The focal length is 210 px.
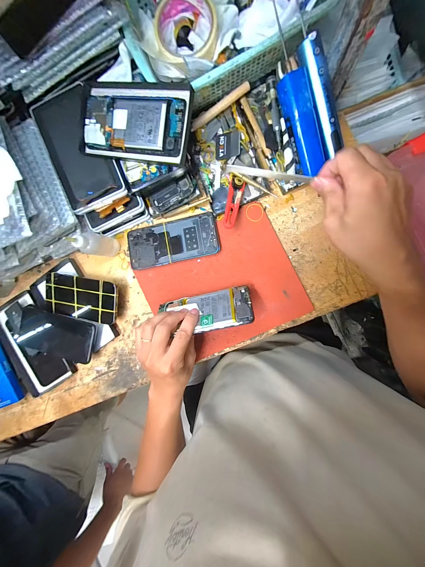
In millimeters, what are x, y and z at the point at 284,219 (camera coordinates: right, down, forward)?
(119, -106, 349)

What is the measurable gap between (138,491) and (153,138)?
53.7 centimetres

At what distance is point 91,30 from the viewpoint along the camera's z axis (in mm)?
270

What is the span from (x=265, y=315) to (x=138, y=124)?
343 millimetres

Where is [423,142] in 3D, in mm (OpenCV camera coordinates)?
(335, -224, 334)

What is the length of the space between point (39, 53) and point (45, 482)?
87.1 cm

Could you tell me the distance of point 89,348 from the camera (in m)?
0.38

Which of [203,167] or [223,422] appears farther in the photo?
[203,167]

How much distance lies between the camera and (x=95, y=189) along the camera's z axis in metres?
0.35

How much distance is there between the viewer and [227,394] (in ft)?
1.18

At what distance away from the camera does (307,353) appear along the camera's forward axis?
1.320 ft

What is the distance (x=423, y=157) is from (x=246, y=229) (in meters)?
0.31

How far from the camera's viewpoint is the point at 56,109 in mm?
326

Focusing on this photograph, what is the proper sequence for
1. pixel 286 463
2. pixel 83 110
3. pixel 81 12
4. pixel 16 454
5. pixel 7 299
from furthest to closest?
1. pixel 16 454
2. pixel 7 299
3. pixel 83 110
4. pixel 81 12
5. pixel 286 463

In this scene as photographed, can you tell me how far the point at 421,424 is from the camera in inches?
8.27

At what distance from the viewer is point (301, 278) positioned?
34.8cm

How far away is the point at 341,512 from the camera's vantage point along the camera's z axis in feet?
0.54

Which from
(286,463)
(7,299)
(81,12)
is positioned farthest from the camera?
(7,299)

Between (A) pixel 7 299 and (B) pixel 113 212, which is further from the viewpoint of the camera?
(A) pixel 7 299

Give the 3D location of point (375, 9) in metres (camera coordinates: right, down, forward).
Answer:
(0.160, -0.269, 0.207)

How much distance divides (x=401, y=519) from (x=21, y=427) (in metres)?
0.61

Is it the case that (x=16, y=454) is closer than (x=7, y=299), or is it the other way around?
(x=7, y=299)

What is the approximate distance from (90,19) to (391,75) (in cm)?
51.8
